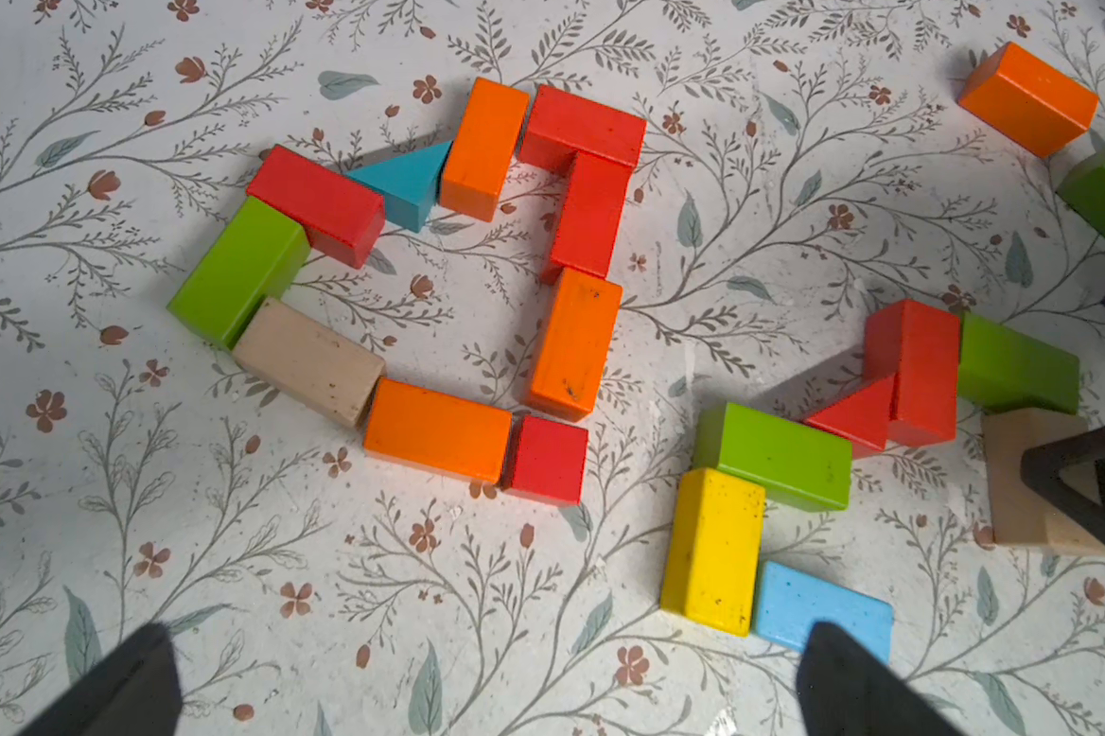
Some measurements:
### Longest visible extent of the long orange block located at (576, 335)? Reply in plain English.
It's 62 mm long.

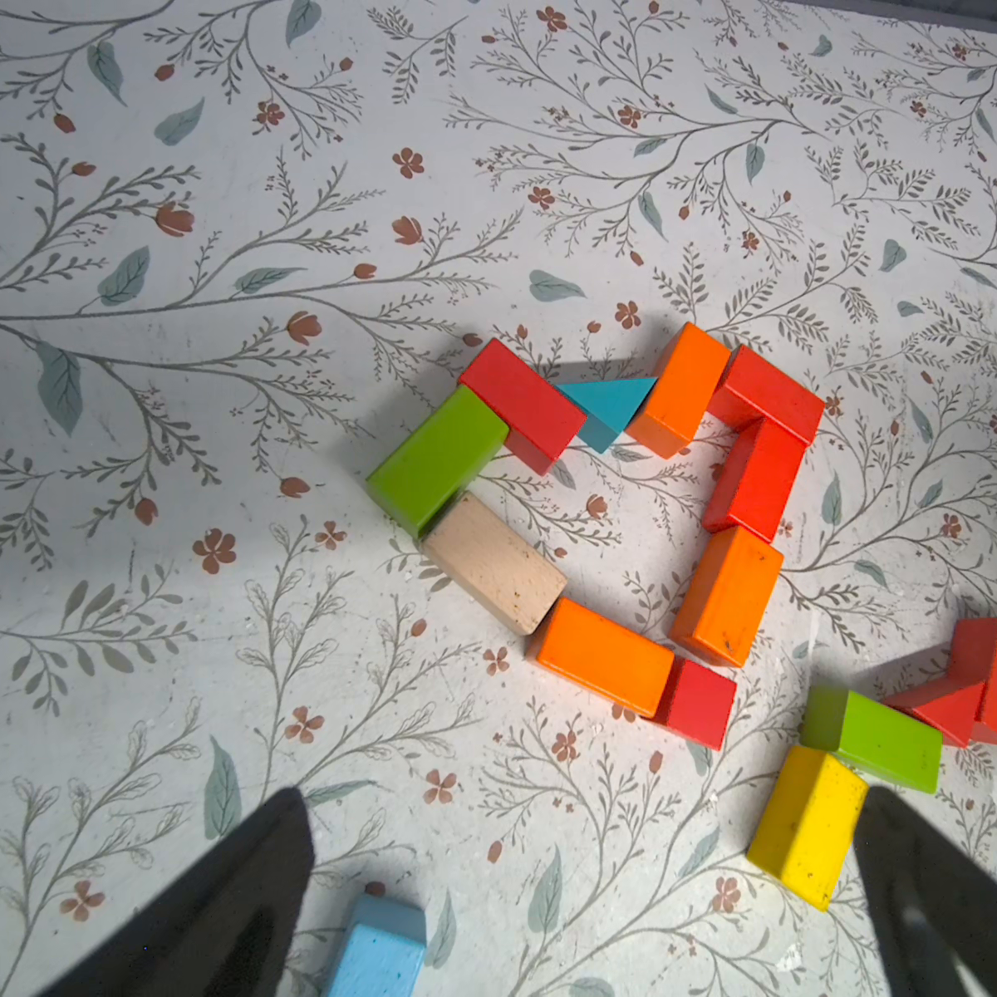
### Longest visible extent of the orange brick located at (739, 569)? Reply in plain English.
It's 63 mm long.

